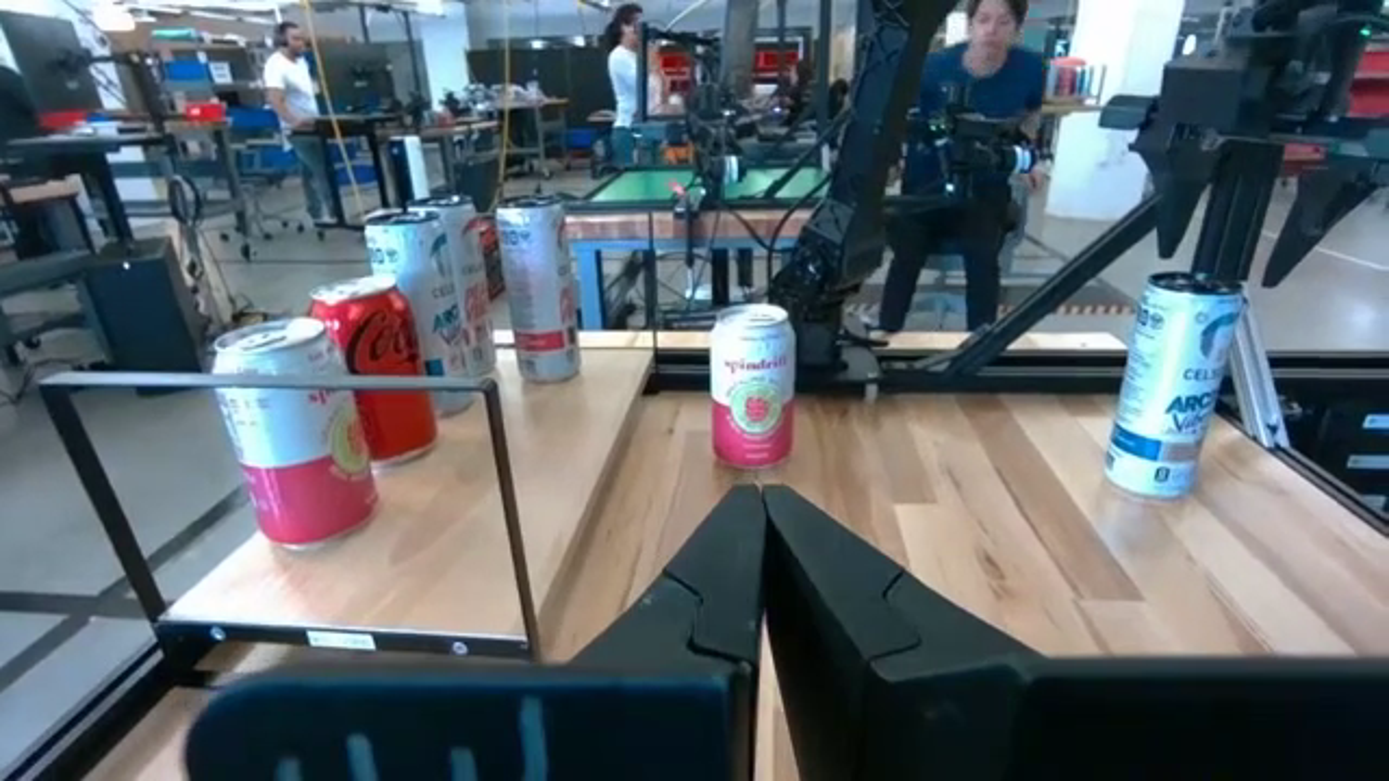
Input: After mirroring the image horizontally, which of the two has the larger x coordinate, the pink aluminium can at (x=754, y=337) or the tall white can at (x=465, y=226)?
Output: the tall white can
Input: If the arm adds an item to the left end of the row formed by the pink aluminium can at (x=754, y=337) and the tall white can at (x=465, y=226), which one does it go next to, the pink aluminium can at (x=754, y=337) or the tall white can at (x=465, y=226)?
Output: the tall white can
